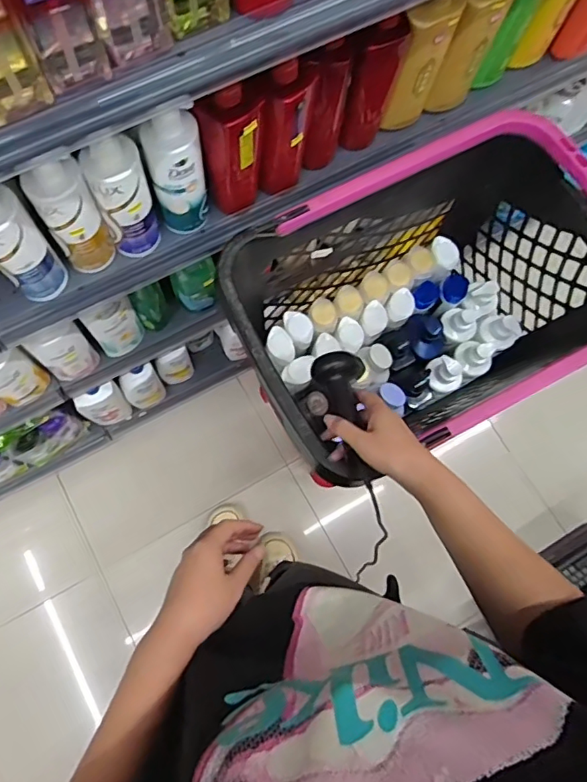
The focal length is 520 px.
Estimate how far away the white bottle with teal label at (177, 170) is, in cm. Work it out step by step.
Endpoints: (163, 111), (194, 231)
Actual size ≈ 17.9 cm
Apparent size = √((194 - 163)² + (231 - 111)²) = 124 px
Depth = focal length × actual size / apparent size = 520 × 17.9 / 124 = 75.1 cm
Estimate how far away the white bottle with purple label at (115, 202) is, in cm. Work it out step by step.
Endpoints: (99, 139), (147, 255)
Actual size ≈ 17.5 cm
Apparent size = √((147 - 99)² + (255 - 139)²) = 126 px
Depth = focal length × actual size / apparent size = 520 × 17.5 / 126 = 72.2 cm
